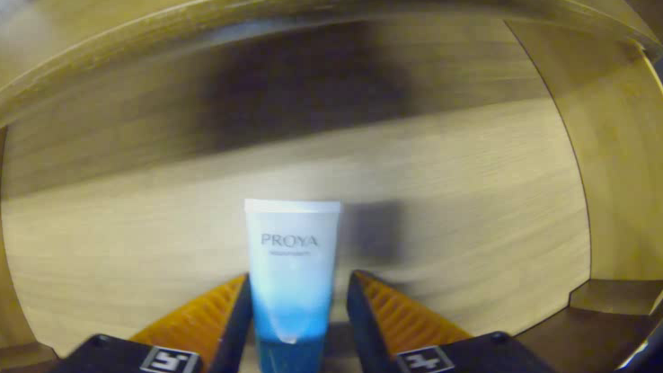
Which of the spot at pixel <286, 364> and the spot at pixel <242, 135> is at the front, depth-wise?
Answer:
Pretty sure it's the spot at pixel <286, 364>.
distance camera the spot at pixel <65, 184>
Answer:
I'd say 13.1 cm.
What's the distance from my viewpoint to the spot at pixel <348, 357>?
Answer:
Estimated at 13.1 cm.
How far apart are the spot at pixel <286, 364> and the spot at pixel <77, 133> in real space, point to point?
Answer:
It's about 20.6 cm.
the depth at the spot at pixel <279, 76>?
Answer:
14.7 cm, roughly.
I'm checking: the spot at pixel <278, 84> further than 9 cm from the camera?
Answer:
Yes
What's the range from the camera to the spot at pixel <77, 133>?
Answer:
Somewhere near 13.7 cm.
